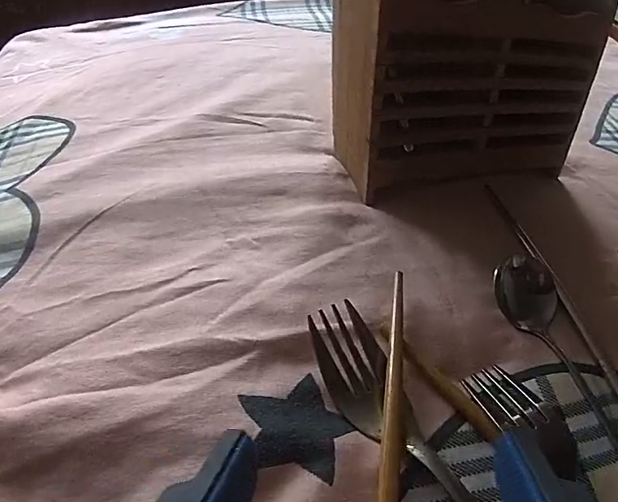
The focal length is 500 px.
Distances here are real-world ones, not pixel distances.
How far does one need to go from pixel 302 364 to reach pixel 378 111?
0.417ft

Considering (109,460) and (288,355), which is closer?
(109,460)

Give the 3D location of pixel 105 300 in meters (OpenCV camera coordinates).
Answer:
(-0.094, 0.020, 0.217)

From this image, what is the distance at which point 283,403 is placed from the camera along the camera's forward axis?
180mm

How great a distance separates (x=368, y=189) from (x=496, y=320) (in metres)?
0.101

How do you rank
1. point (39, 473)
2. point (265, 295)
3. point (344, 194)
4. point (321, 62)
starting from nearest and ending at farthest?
point (39, 473), point (265, 295), point (344, 194), point (321, 62)

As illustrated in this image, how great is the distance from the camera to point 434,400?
0.599 feet

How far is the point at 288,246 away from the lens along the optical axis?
24.5 cm

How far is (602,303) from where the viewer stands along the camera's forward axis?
0.217 meters

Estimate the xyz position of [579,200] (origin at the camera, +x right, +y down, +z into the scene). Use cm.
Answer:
(16.8, -3.6, 28.2)

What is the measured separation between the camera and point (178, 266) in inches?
9.26

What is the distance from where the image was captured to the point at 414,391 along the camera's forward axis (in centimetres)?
18.6

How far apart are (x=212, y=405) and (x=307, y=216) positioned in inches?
4.70

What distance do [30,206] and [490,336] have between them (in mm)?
266

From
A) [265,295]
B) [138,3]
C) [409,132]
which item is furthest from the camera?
[138,3]

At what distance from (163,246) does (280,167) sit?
0.087 metres

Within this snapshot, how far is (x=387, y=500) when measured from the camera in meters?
0.148

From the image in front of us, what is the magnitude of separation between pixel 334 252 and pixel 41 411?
0.496 ft

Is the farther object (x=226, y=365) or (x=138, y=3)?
(x=138, y=3)

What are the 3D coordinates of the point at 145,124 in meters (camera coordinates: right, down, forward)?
(-0.118, -0.092, 0.340)

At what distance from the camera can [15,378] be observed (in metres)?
0.184

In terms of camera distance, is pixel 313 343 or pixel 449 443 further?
pixel 313 343

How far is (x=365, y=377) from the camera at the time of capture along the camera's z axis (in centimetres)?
18.9
